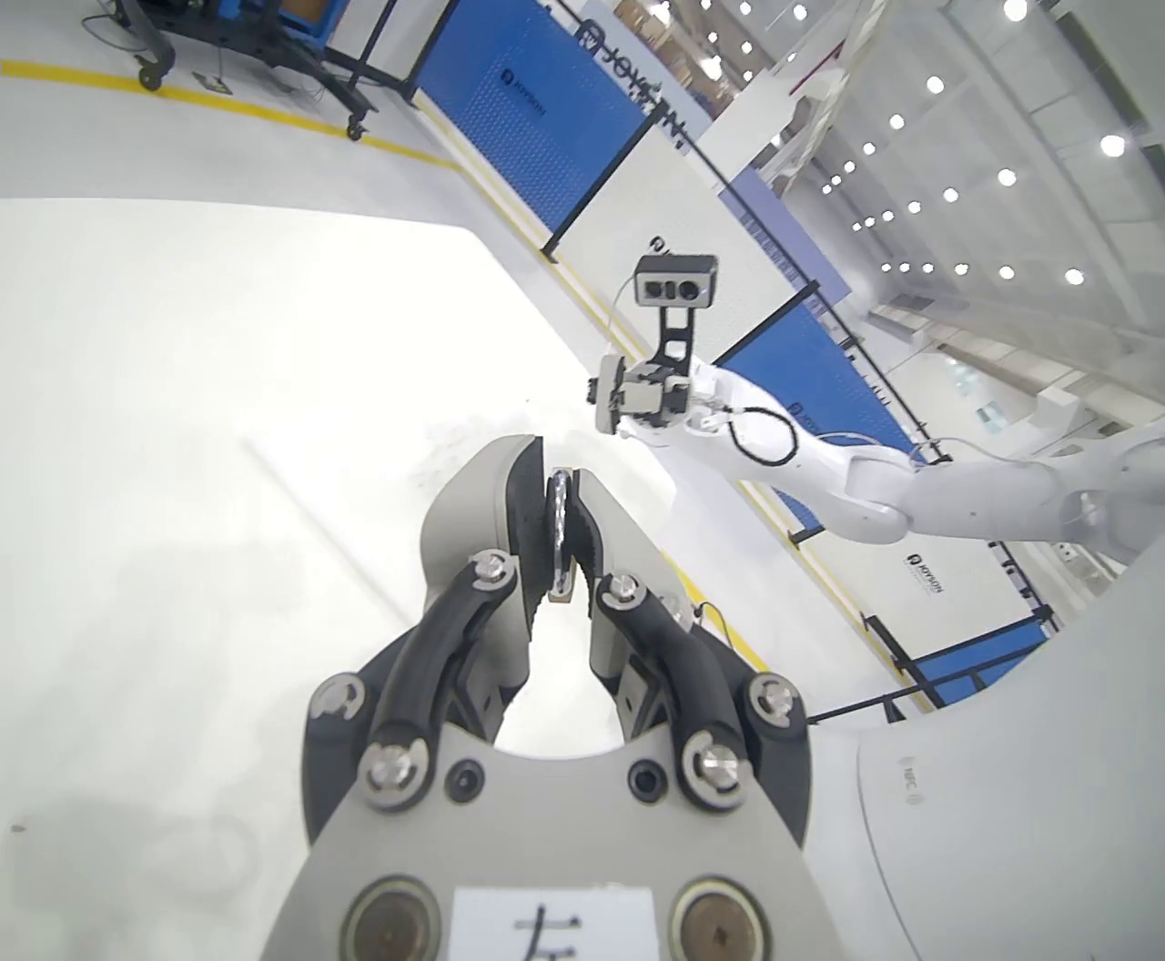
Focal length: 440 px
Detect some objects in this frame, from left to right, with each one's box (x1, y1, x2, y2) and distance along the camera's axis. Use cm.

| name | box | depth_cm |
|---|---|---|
| white partition panel | [330, 0, 449, 79] | 250.3 |
| blue partition panel | [418, 0, 644, 230] | 261.0 |
| white partition panel | [558, 130, 794, 359] | 267.8 |
| white partition panel | [690, 70, 800, 179] | 413.2 |
| blue partition panel | [724, 305, 914, 528] | 280.0 |
| white partition panel | [810, 532, 1031, 659] | 317.1 |
| blue partition panel | [916, 622, 1046, 703] | 293.8 |

